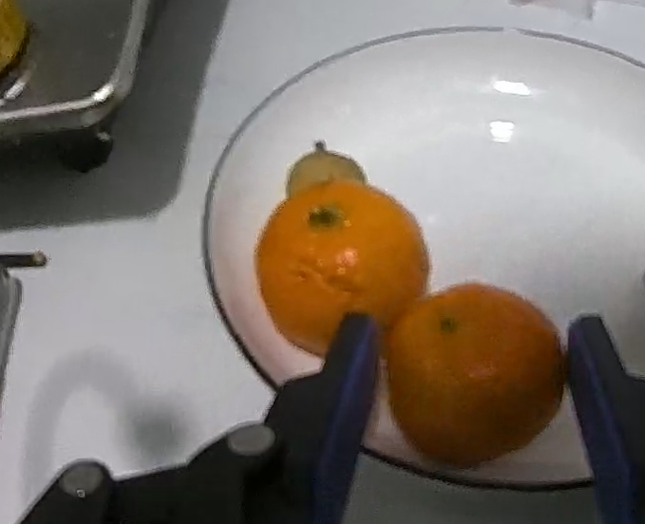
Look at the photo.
**Question:** 6 in — is the tangerine @ column 473, row 374 closer than that to the camera? Answer yes or no.
**Answer:** Yes

**Question:** Compared with the point at column 263, row 516, is the point at column 445, row 146 farther from the camera? Answer yes or no.
**Answer:** Yes

**Question:** Tell me how far it is between the point at column 2, row 431 and the tangerine @ column 473, row 374. Round it.
**Answer:** roughly 6 in

**Question:** distance from camera to the point at column 332, row 496? Round it.
**Answer:** 3 in or so.

**Question:** The point at column 35, row 118: less than 8 in from camera? Answer yes or no.
**Answer:** Yes

